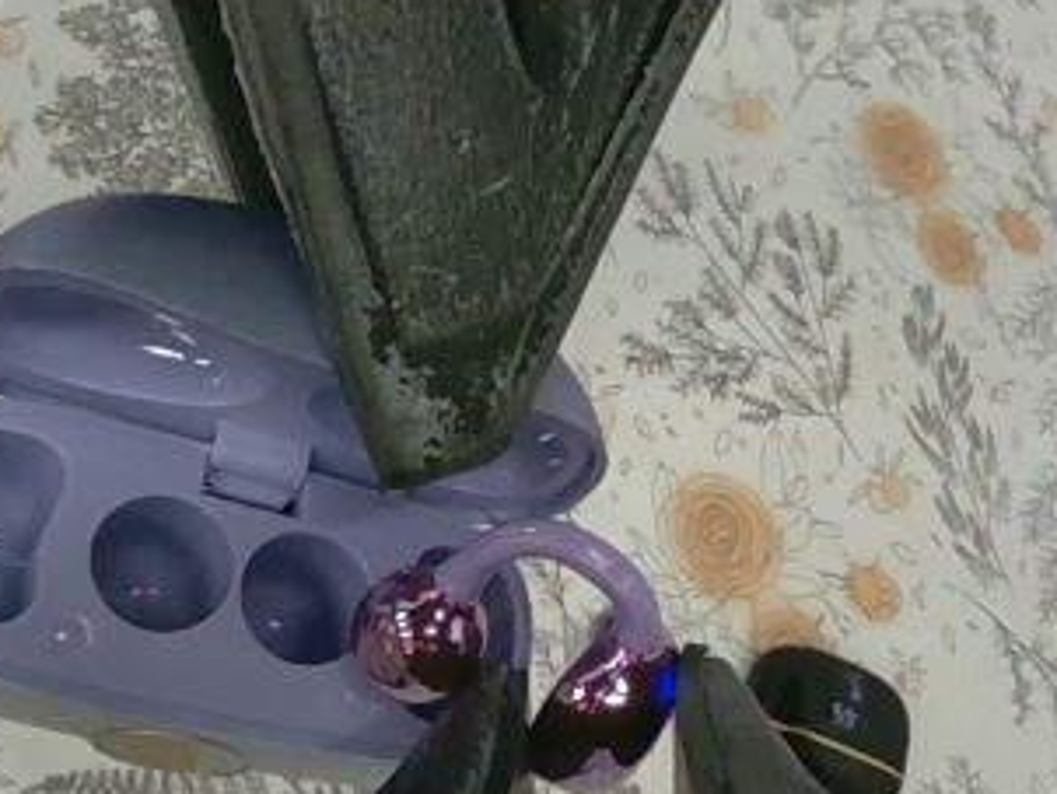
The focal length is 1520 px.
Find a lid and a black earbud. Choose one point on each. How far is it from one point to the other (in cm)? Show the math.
Lid: pixel (127, 295), depth ≈ 13.3 cm
Black earbud: pixel (831, 718), depth ≈ 42.4 cm
Offset in the image plane ≈ 13.1 cm
Depth offset = 42.4 − 13.3 = 29.1 cm
Straight-line distance = √(offset in the image plane² + depth offset²) = √(13.1² + 29.1²) = 31.9 cm
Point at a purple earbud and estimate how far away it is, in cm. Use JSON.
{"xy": [425, 641], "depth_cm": 14.4}
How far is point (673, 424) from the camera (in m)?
0.462
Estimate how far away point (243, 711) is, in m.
0.141
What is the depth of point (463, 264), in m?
0.128
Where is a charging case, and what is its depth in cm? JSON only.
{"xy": [127, 568], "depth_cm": 14.4}
